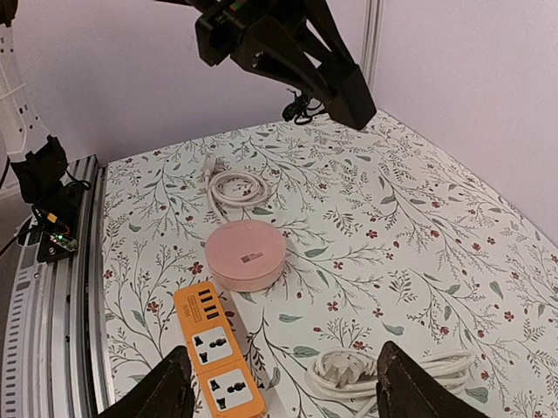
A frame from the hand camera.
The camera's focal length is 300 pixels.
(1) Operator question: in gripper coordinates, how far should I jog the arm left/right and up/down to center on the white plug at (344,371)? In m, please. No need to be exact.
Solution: right: 0.06, down: 0.15
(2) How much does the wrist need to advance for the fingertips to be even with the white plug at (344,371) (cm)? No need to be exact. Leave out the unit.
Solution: 9
